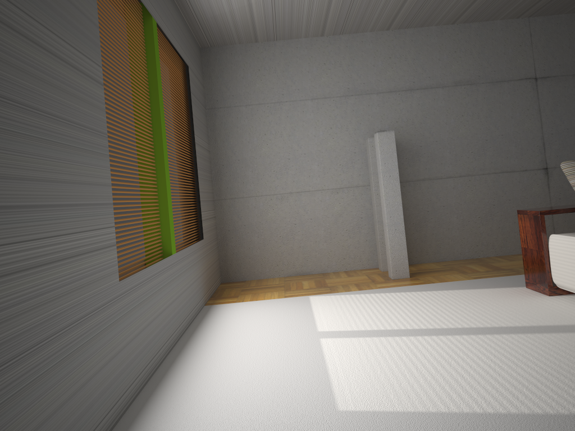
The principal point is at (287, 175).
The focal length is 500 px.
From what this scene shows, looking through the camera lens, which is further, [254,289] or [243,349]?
[254,289]

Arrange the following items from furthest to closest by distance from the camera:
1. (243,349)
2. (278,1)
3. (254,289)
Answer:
(254,289) > (278,1) > (243,349)

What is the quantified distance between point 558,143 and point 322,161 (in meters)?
3.17

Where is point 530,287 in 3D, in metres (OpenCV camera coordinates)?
(2.18, 1.01, 4.46)

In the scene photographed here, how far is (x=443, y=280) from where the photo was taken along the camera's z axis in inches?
208

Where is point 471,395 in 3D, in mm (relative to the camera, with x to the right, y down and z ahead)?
(880, 1054, 2376)

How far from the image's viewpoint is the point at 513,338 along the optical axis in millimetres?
3156

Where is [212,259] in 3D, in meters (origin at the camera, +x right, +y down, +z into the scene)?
(-0.90, 1.00, 5.94)

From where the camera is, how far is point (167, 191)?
13.1 ft

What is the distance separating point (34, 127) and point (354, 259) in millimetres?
5157

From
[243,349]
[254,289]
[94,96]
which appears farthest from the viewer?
[254,289]

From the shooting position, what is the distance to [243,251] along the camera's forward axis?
21.4 feet

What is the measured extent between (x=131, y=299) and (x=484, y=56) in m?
5.70

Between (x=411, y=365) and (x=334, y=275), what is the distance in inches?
135

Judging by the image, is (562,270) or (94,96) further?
(562,270)

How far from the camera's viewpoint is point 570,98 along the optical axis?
6.65 meters

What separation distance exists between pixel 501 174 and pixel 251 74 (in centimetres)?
358

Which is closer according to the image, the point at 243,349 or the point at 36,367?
the point at 36,367

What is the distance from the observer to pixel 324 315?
425 centimetres

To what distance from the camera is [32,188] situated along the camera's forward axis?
184cm

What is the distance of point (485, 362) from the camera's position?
2.79m

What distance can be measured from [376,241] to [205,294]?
2329 mm

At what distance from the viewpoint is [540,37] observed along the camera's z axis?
6.69 m
